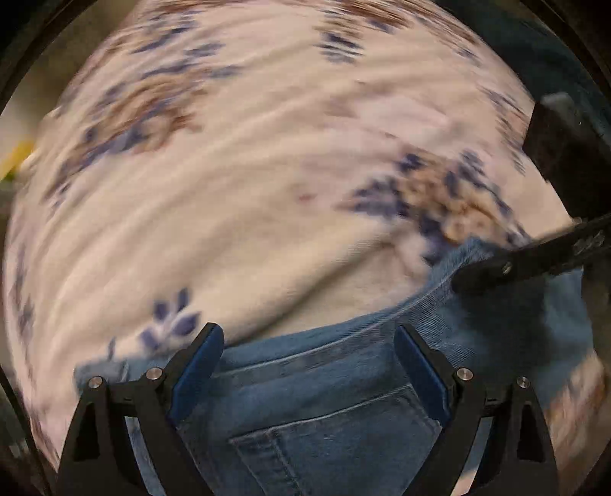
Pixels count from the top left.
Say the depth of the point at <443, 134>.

about 7.2 in

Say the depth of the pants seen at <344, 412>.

about 4.5 in

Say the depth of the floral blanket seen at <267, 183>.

about 5.8 in

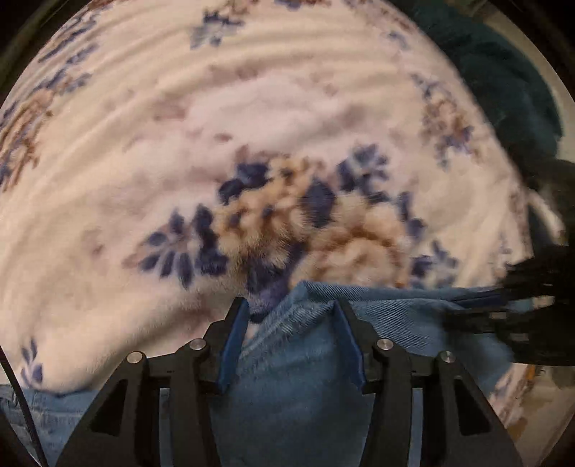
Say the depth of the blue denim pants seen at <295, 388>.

about 3.9 in

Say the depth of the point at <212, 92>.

about 4.7 in

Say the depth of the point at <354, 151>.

about 5.7 in

